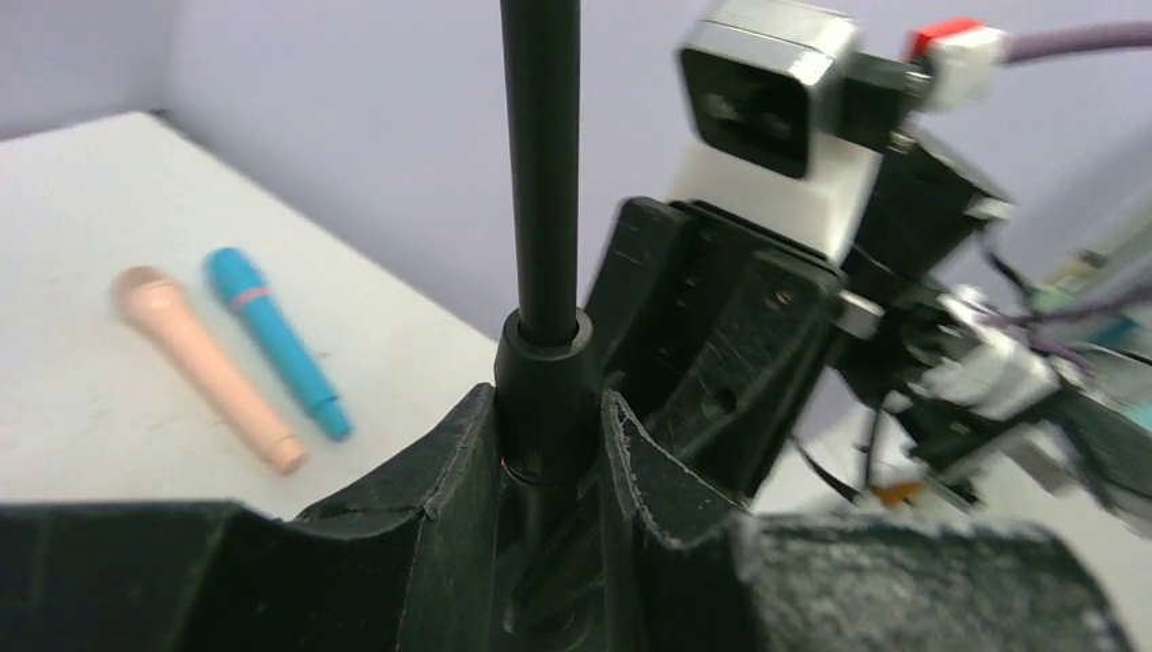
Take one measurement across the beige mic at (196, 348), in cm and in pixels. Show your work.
Physical size ≈ 23.3 cm
Edges: (125, 271), (302, 461)
Size in pixels = sqrt((302 - 125)^2 + (461 - 271)^2) = 260 px
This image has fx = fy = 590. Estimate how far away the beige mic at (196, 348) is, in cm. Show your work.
Distance from the camera = focal length * physical size / size in pixels = 590 * 23.3 / 260 = 52.9 cm
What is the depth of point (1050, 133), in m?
0.600
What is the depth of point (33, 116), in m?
0.614
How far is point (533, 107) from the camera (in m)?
0.085
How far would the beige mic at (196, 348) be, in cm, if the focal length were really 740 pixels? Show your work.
Distance from the camera = focal length * physical size / size in pixels = 740 * 23.3 / 260 = 66.3 cm
